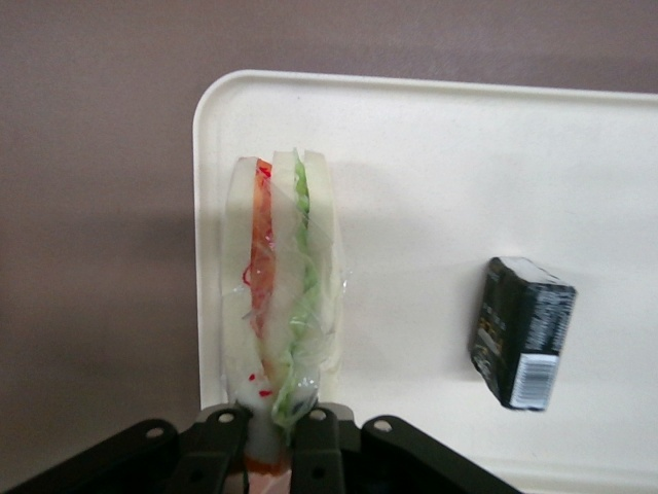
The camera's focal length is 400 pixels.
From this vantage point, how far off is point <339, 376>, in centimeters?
About 27.9 centimeters from the camera.
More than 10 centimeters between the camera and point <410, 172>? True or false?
True.
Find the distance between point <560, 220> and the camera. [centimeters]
Depth: 24.6 centimeters.
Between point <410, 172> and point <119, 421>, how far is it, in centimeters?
About 27.8 centimeters apart.
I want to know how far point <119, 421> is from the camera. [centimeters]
I'd estimate 29.9 centimeters.
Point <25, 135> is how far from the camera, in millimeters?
249 millimeters or so.
